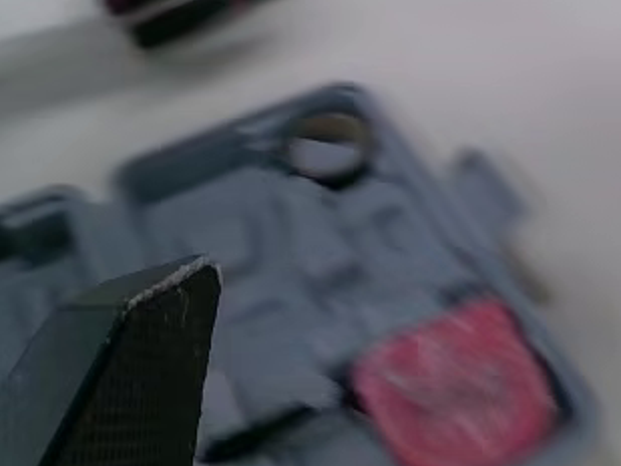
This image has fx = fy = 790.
**Estimate depth: the surface at 91,256. [centimetres]**
31.4 cm.

**How much is the distance from the surface at 244,412 to the surface at 111,434? [centimetres]**
20.4 cm.

**Tell me which of the surface at 149,338 and the surface at 244,412 is more distant from the lens.**
The surface at 244,412.

**So how far away from us is the surface at 21,300 in this picture? [centimetres]**
32.2 cm.

**What's nearer the camera in this picture, the surface at 368,414 or the surface at 111,434?**
The surface at 111,434.

